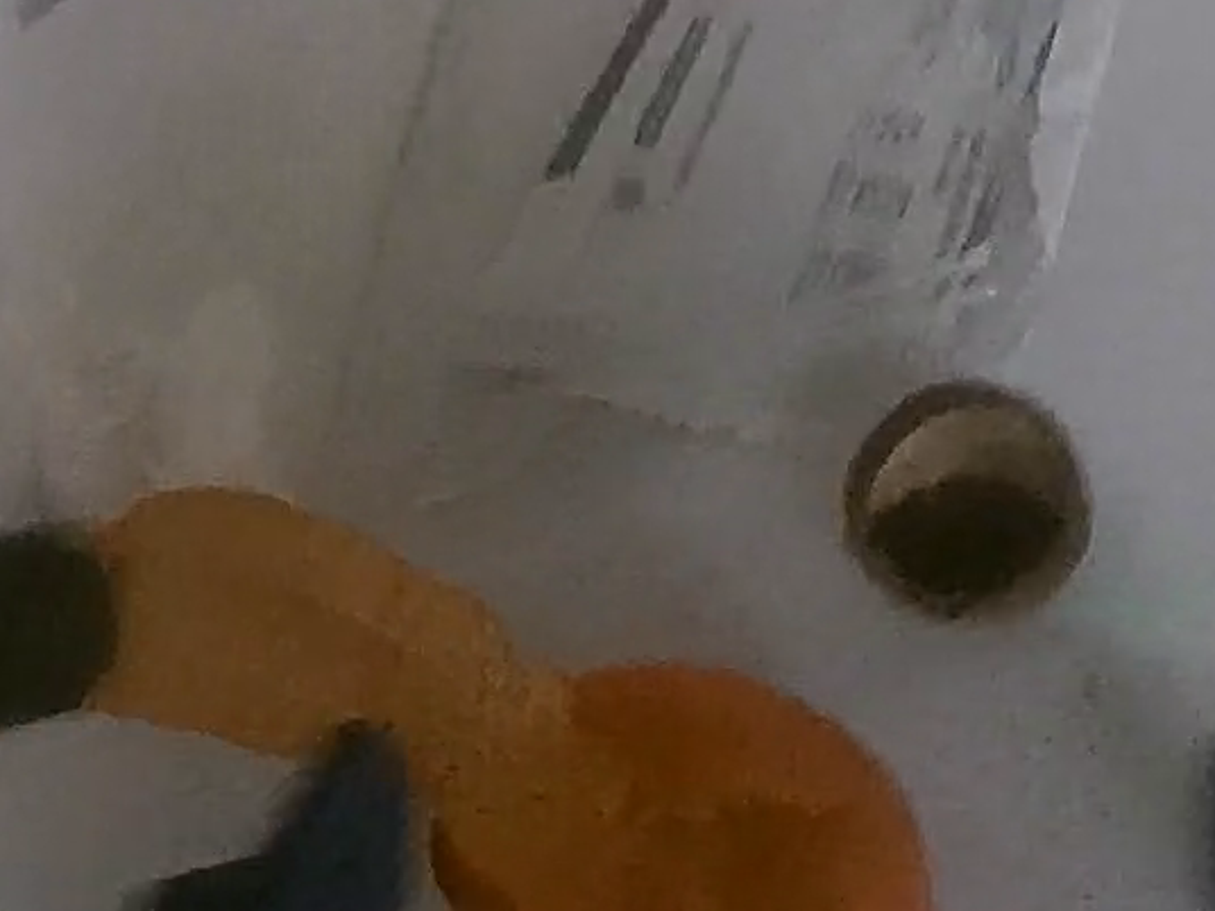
Q1. Of the two ends of the x-interval covering the orange peel and the brown shell, which, left or right, is set by the orange peel?
A1. Left.

Q2. From the camera's view, can you rule out the brown shell being to the right of the orange peel?
A2. No.

